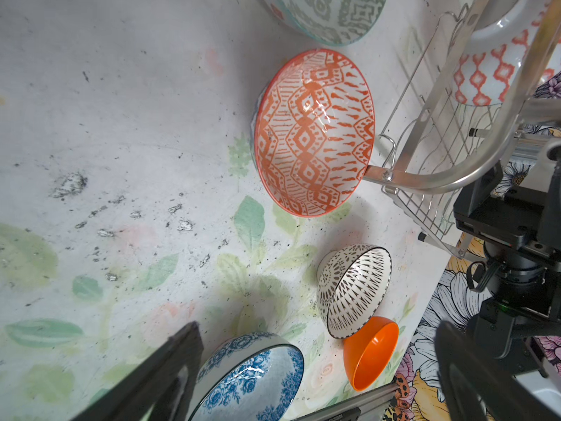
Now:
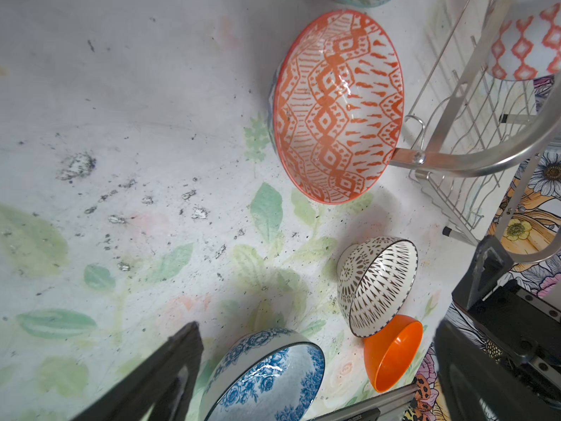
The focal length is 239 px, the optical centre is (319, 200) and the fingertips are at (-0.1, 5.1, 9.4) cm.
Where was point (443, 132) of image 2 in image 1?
[410, 152]
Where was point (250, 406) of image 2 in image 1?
[233, 407]
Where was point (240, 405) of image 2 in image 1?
[222, 406]
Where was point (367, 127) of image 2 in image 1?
[343, 145]
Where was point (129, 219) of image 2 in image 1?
[117, 232]
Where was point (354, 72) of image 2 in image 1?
[330, 96]
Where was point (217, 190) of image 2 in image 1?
[202, 204]
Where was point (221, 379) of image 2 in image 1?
[204, 381]
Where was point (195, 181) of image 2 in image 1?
[181, 195]
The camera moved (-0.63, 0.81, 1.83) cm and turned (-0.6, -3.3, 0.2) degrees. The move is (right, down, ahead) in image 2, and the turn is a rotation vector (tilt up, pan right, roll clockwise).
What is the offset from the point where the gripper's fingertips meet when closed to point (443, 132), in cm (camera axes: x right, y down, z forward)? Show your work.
Match in image 1: (410, 152)
Lens distortion: small
Corrected for the turn = (410, 152) rotated by (0.6, 3.3, -0.2) degrees = (426, 148)
Parallax in x = 426 - 443 = -17 px
Pixels from centre = 426 - 319 = 107 px
Depth = (focal length · move right - pixels from centre · move ahead) / parallax = (239 · (-0.63) - 107 · 1.83) / (-17) = (-150.57 - 195.81) / (-17) = -346.38 / (-17) = 20.4 cm
Right of the camera ≈ 10.6 cm
Down from the camera ≈ -5.5 cm
Offset = (right, down, depth) - fingertips = (10.6, -5.5, 20.4) - (-0.1, 5.1, 9.4) = (10.7, -10.6, 11.0) cm
Would closing now pinch that exact spot? no
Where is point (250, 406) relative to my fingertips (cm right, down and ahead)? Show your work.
Match in image 1: (233, 407)
Lens distortion: small
Corrected for the turn = (233, 407) rotated by (0.6, 3.3, -0.2) degrees = (250, 399)
Parallax in y = 399 - 406 = -7 px, too small to triangulate
Depth ≈ 24.8 cm
Right of the camera ≈ -7.1 cm
Down from the camera ≈ 19.9 cm
Offset = (right, down, depth) - fingertips = (-7.1, 19.9, 24.8) - (-0.1, 5.1, 9.4) = (-7.0, 14.8, 15.4) cm
Would closing now pinch that exact spot? no
